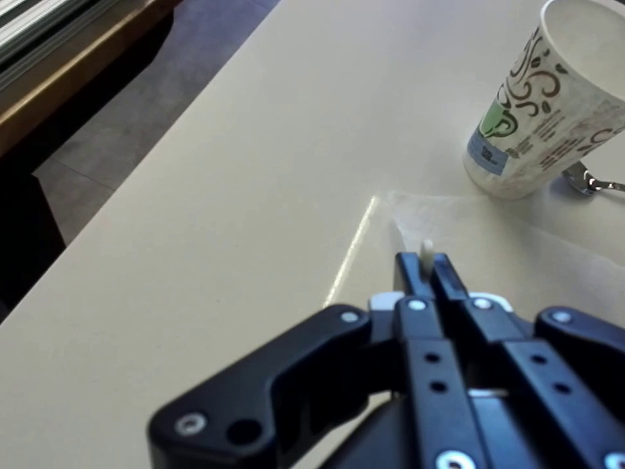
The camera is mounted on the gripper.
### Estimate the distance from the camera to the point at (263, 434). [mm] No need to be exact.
87 mm

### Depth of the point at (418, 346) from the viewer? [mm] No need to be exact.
100 mm

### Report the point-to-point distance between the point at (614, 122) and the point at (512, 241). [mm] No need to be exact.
99 mm

